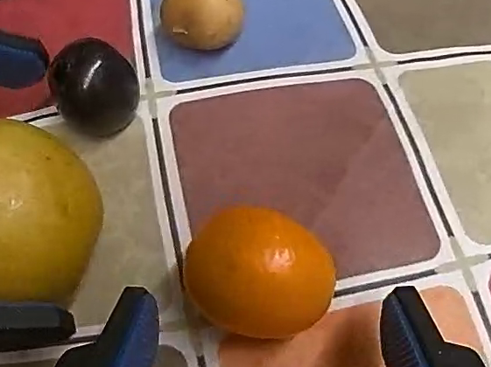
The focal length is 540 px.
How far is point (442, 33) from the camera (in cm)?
19.3
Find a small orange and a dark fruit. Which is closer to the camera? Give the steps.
Small orange: at (258, 276), depth ≈ 11.4 cm
Dark fruit: at (93, 79), depth ≈ 14.7 cm
Comparison: 11.4 < 14.7
Closer to the camera: small orange
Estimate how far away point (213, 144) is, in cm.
16.3
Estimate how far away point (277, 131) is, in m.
0.166
